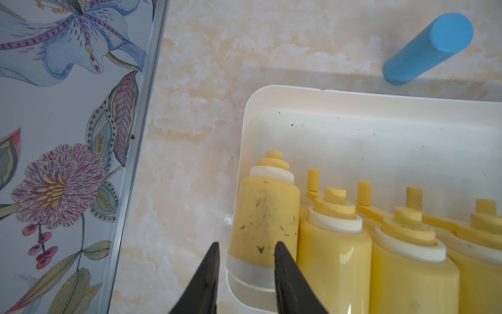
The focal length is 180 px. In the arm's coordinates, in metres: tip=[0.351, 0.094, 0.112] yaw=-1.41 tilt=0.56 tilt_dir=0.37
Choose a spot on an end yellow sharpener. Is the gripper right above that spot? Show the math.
End yellow sharpener: at (264, 212)
Where the gripper would land: (252, 239)
Gap right in the image: about 0.009 m
Gap up in the image: about 0.016 m
Image right, in the arm's axes = (cos(yaw), sin(yaw)) = (cos(-1.41), sin(-1.41)) = (0.160, -0.987)
Image up, in the arm's axes = (-sin(yaw), cos(yaw)) = (0.987, 0.160)
Move = gap right * image right + gap up * image up = 0.009 * (0.160, -0.987) + 0.016 * (0.987, 0.160) = (0.017, -0.006) m
Goal = tip + move = (0.351, 0.094) + (0.017, -0.006) = (0.368, 0.088) m
Length of the move = sqrt(0.017^2 + (-0.006)^2) = 0.018 m
Lined up (within 0.02 m)? 0.018 < 0.02, so yes
